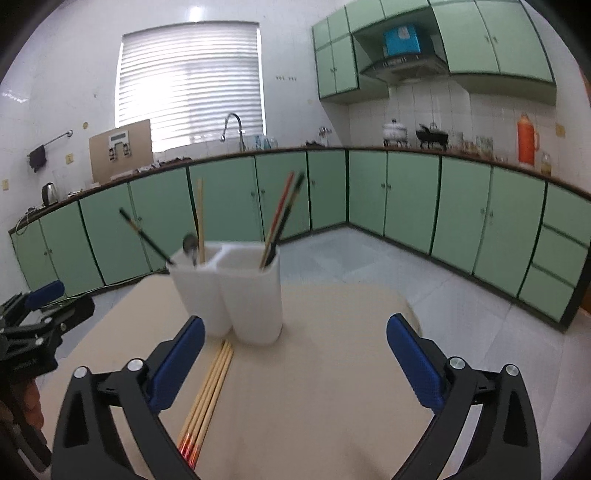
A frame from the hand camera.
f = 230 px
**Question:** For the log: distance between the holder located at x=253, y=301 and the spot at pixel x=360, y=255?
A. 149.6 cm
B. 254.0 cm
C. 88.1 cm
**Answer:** A. 149.6 cm

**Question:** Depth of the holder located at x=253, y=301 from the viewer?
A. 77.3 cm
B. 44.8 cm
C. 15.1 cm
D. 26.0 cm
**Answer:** D. 26.0 cm

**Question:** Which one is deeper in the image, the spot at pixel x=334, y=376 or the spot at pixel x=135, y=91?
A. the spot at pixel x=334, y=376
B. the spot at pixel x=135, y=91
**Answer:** B. the spot at pixel x=135, y=91

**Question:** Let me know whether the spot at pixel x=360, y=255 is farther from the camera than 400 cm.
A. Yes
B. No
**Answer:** B. No

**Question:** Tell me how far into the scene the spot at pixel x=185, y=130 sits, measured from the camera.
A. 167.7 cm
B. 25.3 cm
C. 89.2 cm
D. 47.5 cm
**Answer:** A. 167.7 cm

